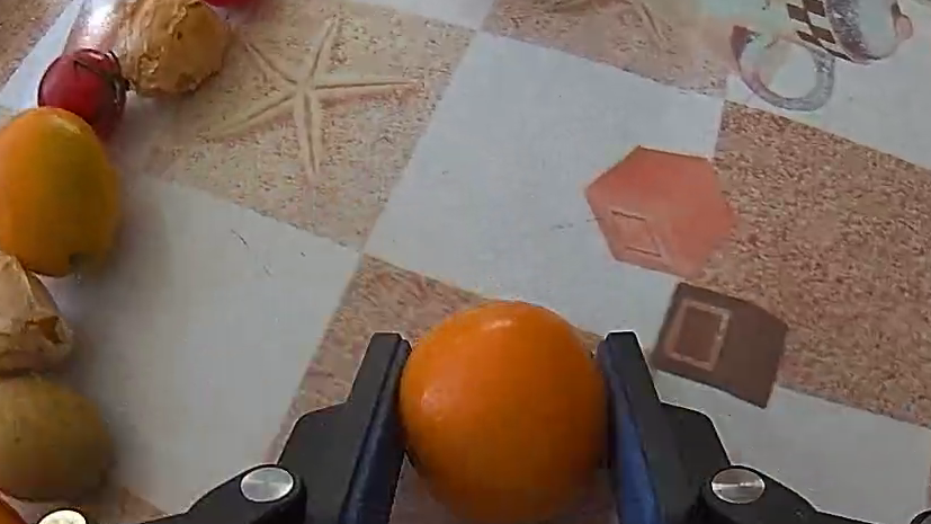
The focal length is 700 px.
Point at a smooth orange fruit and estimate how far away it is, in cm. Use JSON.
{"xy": [499, 399], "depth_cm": 9.3}
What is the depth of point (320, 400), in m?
0.123
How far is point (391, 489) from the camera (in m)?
0.095
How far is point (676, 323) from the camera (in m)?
0.132
